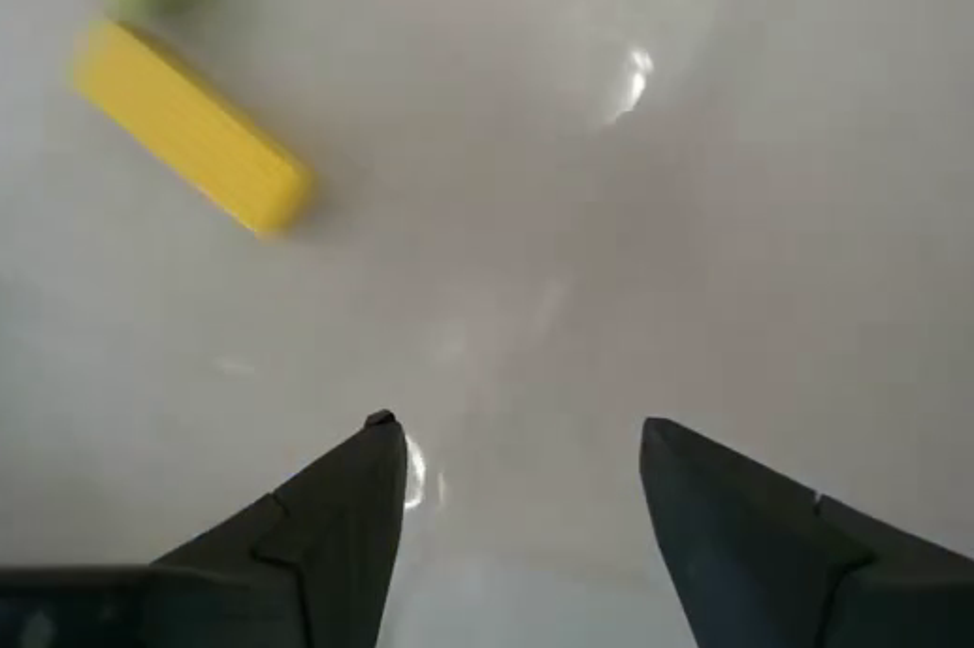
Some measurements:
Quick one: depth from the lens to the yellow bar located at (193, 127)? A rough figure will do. 8 in.
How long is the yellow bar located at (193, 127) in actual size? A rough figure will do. 3 in.
